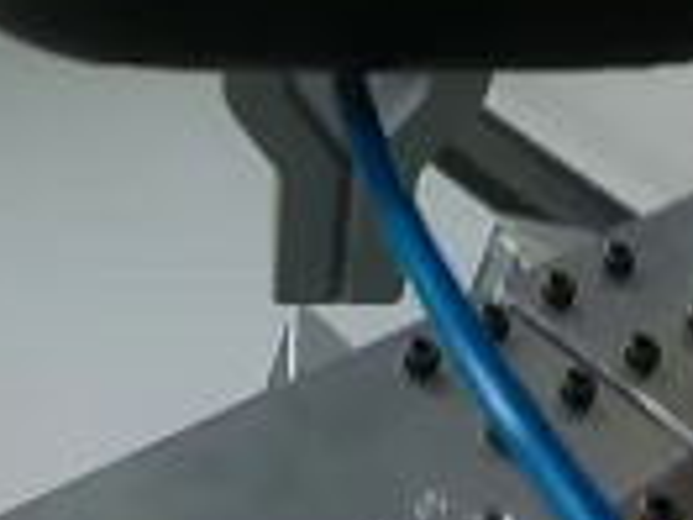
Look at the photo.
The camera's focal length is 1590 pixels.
Between point (128, 28) and point (233, 485), the one that lies farther from the camera is point (233, 485).
The camera is separated from point (564, 254) by 48.0 centimeters.
Point (60, 443) sits 134.6 centimeters from the camera.
Checking point (664, 454) against point (23, 165), the farther from the camera turns out to be point (23, 165).
Measured from the camera, point (160, 464) is 36.7 centimeters away.
